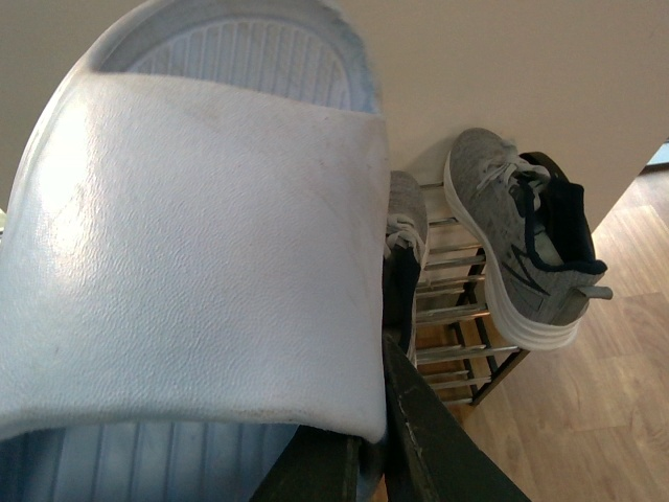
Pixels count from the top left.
Determine the distance from the spot at pixel (568, 450) to the sneakers seen at (523, 250).
Answer: 27.7 inches
Which is closer: the sneakers seen at (523, 250), the spot at pixel (460, 462)?
Answer: the spot at pixel (460, 462)
What is the true 3D distance from the spot at pixel (460, 462) to the spot at pixel (90, 206)?
Answer: 2.9 inches
Would the spot at pixel (18, 219) be more than 1.3 inches from the camera in this shot? True or false?
Answer: true
camera-to-spot at pixel (568, 450) minus camera-to-spot at pixel (90, 206)?
Answer: 30.2 inches
Depth reading at the spot at pixel (525, 240)?
Answer: 13.9 inches
Tell me the distance between the camera and the spot at pixel (428, 386).
Answer: 3.0 inches
How far is the spot at pixel (377, 438) from me, looking through this camera?
Answer: 2.8 inches
